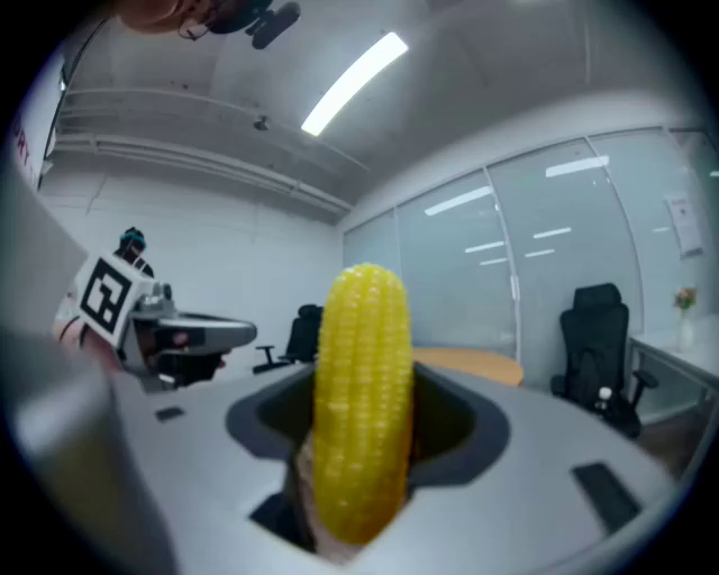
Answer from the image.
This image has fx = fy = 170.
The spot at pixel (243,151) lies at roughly 1.9 m from the camera.
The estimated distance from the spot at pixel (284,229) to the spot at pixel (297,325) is 1.4 m.
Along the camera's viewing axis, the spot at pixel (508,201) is 1.1 m out.
